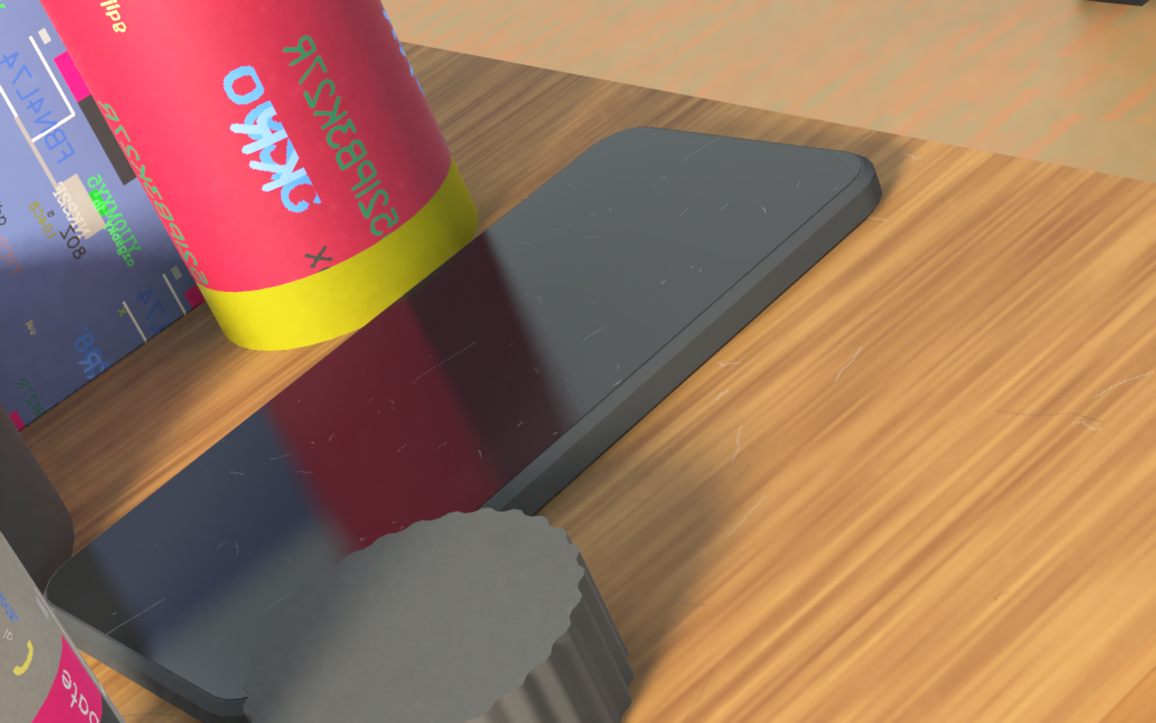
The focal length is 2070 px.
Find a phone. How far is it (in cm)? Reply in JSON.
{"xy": [461, 394], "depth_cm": 36.7}
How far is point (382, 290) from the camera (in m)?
0.421
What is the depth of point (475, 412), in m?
0.360
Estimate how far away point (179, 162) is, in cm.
40.6
